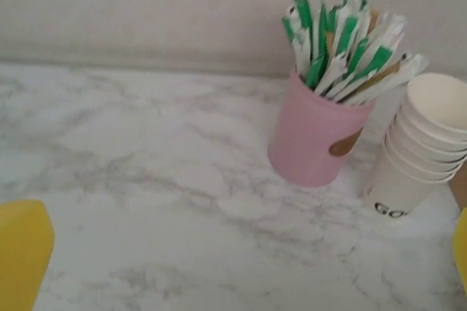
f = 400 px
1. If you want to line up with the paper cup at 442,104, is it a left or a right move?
Right, I think.
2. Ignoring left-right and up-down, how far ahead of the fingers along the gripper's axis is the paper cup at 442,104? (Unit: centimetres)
Looks like 31.3 cm.
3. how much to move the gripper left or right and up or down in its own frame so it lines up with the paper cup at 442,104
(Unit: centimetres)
Shift 20.5 cm to the right and 14.2 cm down.
